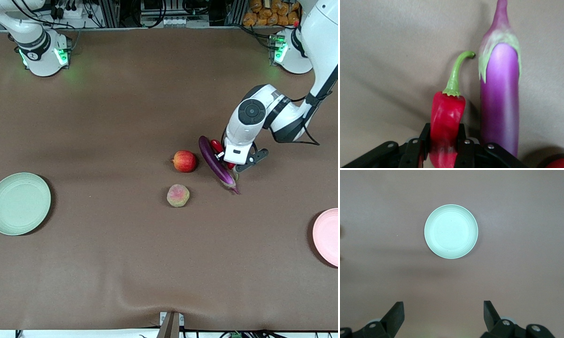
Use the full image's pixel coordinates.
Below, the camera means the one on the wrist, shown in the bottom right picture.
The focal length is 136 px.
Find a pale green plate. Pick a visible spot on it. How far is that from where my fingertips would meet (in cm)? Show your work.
Where the fingertips would meet: at (443, 303), depth ≈ 16.4 cm
Pale green plate: at (451, 231), depth ≈ 58.0 cm
Forward = object depth - fingertip depth = 58.0 - 16.4 = 41.6 cm
Right of the fingertips ≈ 0.5 cm
Down from the fingertips ≈ -15.7 cm
Total distance = sqrt(forward^2 + right^2 + down^2) = sqrt(41.6^2 + 0.5^2 + (-15.7)^2) = 44.5 cm
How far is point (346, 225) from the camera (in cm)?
60.4
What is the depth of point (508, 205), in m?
0.555
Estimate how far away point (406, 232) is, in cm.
59.5
